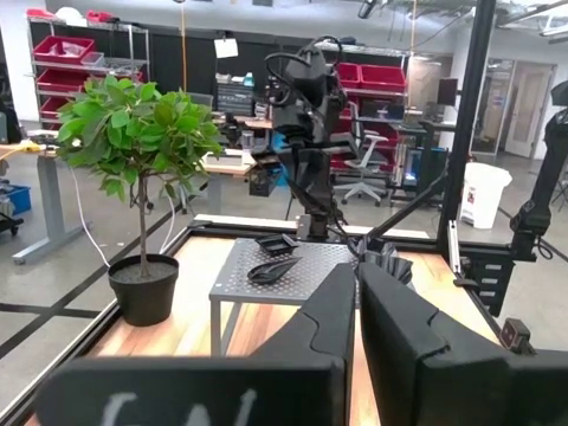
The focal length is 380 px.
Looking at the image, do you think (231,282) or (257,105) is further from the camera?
(257,105)

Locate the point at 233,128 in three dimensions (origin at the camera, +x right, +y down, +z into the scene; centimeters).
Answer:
(-34.3, -59.2, 274.3)

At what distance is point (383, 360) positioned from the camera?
0.261 feet

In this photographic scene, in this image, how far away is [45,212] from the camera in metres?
2.868

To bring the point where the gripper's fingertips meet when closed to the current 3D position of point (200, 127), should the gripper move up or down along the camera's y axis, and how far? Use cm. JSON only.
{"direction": "up", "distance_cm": 15.1}

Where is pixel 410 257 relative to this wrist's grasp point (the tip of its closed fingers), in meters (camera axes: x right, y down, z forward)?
(0.338, 0.106, 0.951)

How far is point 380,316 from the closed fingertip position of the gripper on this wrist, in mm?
28

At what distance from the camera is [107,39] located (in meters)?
4.509

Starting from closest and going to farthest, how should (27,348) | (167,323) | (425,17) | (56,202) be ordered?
(167,323)
(27,348)
(56,202)
(425,17)

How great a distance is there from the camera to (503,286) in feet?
3.565

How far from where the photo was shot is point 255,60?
4748mm

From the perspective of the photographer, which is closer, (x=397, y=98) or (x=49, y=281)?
(x=49, y=281)

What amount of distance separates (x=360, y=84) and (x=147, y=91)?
14.293 ft

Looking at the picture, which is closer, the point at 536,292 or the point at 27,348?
the point at 27,348

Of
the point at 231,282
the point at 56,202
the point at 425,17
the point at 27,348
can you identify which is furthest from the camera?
the point at 425,17

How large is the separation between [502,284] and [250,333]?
0.815m

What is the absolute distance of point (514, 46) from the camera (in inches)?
185.17

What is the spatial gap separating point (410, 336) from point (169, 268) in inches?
28.24

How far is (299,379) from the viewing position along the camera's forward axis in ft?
0.114

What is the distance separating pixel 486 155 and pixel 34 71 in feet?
18.427

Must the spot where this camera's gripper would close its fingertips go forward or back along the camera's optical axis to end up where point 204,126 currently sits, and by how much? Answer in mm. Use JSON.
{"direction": "forward", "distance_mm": 501}

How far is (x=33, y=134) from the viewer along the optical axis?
265.7 cm

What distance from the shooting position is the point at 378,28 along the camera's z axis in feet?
15.024

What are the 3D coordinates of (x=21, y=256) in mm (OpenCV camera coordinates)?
(-1720, 287, 2702)

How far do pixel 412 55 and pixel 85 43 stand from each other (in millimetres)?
3657

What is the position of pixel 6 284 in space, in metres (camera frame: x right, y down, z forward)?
(-1.663, 0.434, 2.475)

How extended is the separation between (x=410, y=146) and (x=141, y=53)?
3332mm
